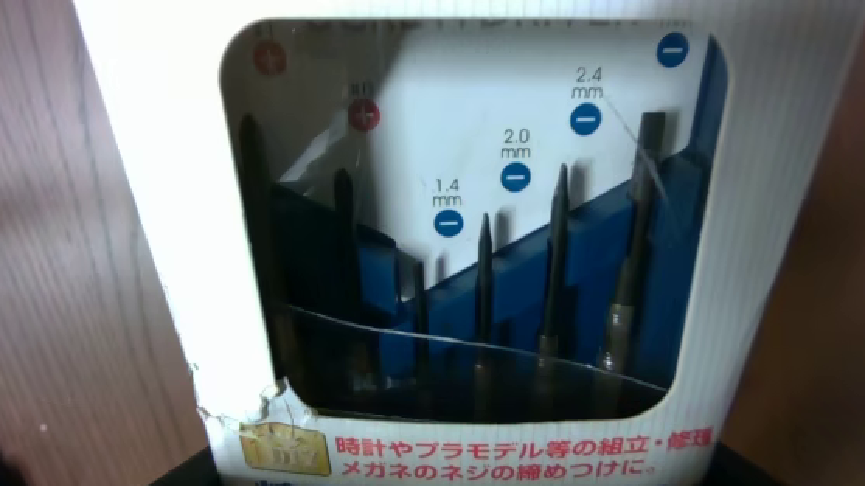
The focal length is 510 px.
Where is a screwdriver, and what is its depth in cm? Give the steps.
Pixel: (561, 199)
Edges: (542, 416), (565, 166)
Apparent size = √((565 - 542)² + (416 - 166)²) = 251 px
True size ≈ 3.6 cm
Depth = focal length × true size / apparent size = 510 × 3.6 / 251 = 7.3 cm
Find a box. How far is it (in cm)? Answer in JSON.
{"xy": [519, 449], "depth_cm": 7.0}
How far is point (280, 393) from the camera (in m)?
0.068
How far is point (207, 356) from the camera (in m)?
0.067
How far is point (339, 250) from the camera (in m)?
0.073
